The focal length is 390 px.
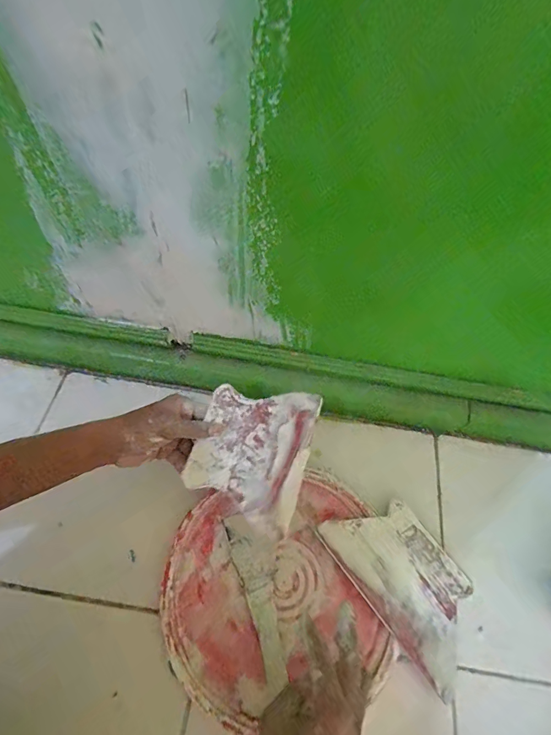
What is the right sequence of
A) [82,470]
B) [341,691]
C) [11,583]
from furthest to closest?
[11,583] → [82,470] → [341,691]

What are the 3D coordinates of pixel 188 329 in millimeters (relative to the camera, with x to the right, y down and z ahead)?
(-125, -54, 552)

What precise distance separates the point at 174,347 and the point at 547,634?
61.7cm

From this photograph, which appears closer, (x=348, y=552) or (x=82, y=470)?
(x=82, y=470)

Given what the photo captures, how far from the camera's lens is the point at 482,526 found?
57.7 centimetres

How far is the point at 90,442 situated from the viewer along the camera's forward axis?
414mm

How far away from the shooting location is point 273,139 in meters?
0.312

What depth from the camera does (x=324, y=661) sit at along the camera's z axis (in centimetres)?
35.0

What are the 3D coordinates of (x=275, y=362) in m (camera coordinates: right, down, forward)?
(0.000, -0.007, 0.572)

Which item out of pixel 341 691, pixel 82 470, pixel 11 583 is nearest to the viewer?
pixel 341 691

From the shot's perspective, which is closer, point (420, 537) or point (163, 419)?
point (163, 419)

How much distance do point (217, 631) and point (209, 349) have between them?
359 mm

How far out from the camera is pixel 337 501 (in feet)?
1.739

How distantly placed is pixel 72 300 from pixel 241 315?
0.776 ft

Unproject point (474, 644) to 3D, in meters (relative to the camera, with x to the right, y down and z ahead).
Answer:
(0.240, 0.334, 0.467)

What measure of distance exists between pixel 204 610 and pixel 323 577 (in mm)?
150

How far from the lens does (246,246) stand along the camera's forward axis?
41.1cm

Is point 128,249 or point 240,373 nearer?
point 128,249

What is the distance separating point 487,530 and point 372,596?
228mm

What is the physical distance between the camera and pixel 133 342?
0.577 metres

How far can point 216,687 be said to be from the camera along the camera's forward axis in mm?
427

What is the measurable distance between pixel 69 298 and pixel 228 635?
476 millimetres

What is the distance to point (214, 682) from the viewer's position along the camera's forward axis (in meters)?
0.430
